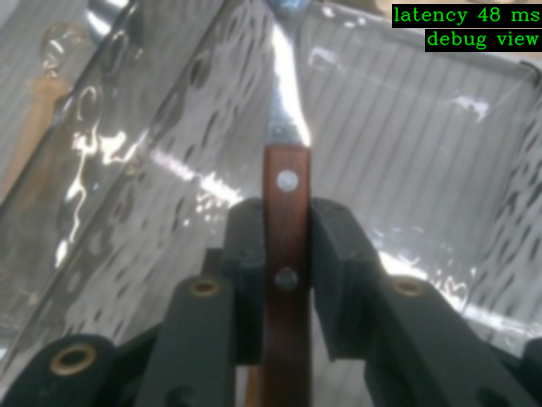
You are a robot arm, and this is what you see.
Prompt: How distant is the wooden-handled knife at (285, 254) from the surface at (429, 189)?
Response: Roughly 14.3 cm

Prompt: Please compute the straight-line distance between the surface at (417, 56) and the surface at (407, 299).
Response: Roughly 20.2 cm

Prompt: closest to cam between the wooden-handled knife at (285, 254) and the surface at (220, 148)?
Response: The wooden-handled knife at (285, 254)

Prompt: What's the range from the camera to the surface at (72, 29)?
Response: Roughly 24.1 cm

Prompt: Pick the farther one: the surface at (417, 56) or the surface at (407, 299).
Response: The surface at (417, 56)

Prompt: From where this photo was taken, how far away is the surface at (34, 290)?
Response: Roughly 16.1 cm

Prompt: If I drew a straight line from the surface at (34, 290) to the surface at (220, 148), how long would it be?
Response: Roughly 11.6 cm

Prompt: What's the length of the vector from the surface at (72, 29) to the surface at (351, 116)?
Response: Roughly 19.5 cm

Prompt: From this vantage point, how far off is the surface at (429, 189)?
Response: Roughly 20.3 cm

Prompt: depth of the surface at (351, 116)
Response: Roughly 21.8 cm

